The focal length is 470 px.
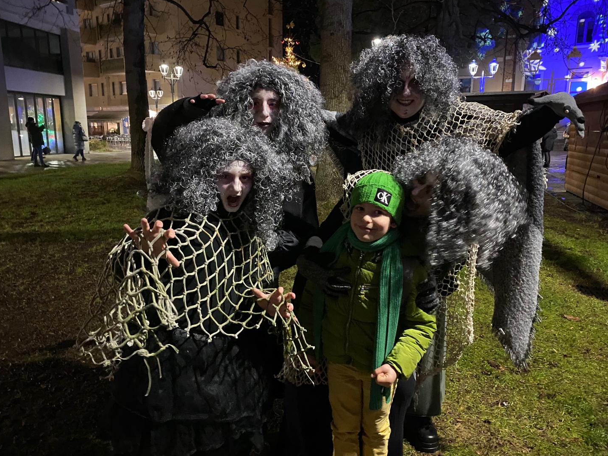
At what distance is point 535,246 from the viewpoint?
222 cm

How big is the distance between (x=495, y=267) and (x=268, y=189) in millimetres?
1322

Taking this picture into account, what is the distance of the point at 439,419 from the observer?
2.88m

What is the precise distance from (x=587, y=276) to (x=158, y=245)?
5406mm

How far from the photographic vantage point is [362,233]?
173cm

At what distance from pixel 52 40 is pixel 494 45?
1956cm

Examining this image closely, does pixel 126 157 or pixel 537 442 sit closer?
pixel 537 442

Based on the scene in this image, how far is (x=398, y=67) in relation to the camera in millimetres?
2014

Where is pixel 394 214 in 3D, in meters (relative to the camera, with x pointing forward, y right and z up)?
(1.69, 0.33, 0.05)

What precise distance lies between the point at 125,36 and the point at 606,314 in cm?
1002

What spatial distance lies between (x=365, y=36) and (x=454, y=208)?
47.2 feet

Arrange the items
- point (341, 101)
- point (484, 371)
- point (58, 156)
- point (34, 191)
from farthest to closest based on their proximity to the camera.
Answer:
1. point (58, 156)
2. point (34, 191)
3. point (341, 101)
4. point (484, 371)

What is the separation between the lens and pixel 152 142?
2166 millimetres

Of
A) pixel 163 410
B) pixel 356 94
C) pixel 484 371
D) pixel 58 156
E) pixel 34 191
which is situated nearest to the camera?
pixel 163 410

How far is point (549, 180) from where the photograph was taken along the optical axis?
1200 centimetres

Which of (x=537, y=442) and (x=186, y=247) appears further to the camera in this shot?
(x=537, y=442)

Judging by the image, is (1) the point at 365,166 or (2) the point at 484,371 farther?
(2) the point at 484,371

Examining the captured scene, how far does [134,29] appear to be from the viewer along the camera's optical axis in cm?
998

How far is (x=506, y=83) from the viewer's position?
32.0m

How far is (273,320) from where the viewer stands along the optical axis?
173 centimetres

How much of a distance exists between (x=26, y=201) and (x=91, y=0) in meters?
16.6

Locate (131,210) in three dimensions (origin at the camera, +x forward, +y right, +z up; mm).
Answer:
(8115, -2964, 300)

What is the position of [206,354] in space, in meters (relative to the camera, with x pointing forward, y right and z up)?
(1.67, -0.35, -0.45)
